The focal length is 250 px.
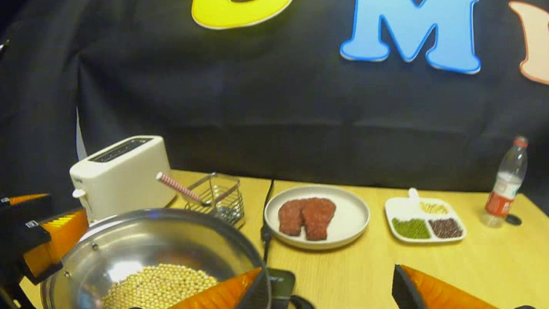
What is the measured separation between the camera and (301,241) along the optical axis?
1.262 ft

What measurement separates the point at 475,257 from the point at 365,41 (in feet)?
1.907

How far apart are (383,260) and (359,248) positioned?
0.174ft

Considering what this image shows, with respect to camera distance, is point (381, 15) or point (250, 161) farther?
point (250, 161)

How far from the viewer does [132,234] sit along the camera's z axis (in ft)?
1.005

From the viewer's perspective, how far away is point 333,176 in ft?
2.089

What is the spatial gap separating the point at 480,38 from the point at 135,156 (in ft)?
2.745

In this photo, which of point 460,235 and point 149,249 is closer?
point 149,249

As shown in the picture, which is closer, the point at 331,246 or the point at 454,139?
the point at 331,246

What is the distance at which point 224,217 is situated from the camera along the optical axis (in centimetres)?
45.7

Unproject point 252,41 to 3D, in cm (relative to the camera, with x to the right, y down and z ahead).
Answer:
(-7.1, -32.5, 57.3)

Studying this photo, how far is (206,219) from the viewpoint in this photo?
30.6cm

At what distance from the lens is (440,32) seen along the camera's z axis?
433 mm

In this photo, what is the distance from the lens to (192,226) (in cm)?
31.0

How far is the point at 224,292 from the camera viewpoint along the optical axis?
0.112 metres

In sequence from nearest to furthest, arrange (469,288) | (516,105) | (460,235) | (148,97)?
(469,288) < (460,235) < (516,105) < (148,97)

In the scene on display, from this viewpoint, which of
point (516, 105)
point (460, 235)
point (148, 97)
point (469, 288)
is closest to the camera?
point (469, 288)

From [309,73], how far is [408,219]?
17.35 inches

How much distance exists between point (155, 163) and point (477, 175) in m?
0.800

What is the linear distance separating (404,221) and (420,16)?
0.551 metres

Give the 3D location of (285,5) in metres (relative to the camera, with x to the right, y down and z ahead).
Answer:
(0.002, -0.412, 0.506)

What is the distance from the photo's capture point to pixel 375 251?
375 millimetres

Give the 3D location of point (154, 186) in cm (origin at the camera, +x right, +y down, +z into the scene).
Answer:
(-26.5, 7.1, 49.1)
